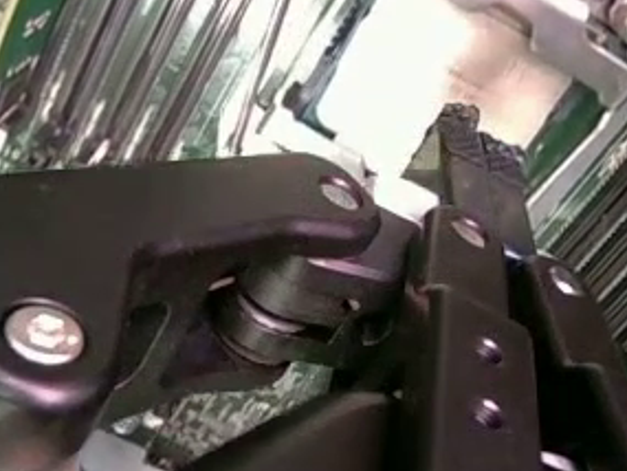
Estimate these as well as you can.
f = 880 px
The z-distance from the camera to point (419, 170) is 0.154 metres.
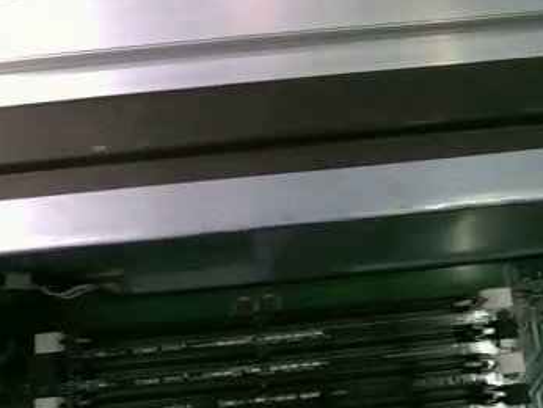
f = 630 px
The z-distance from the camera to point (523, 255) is 0.224 metres.
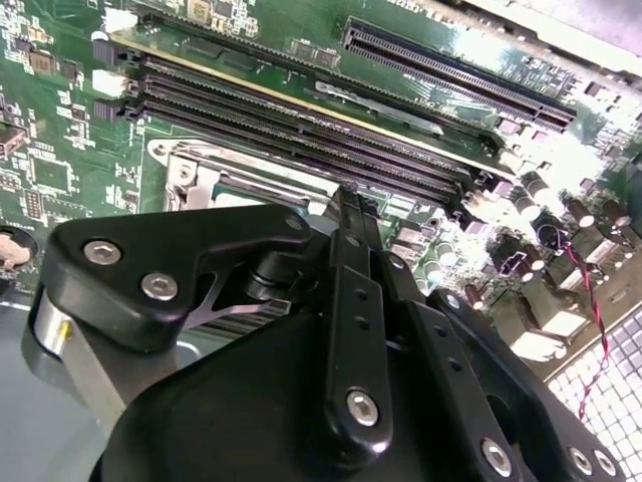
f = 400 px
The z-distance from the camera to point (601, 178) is 0.171 metres.
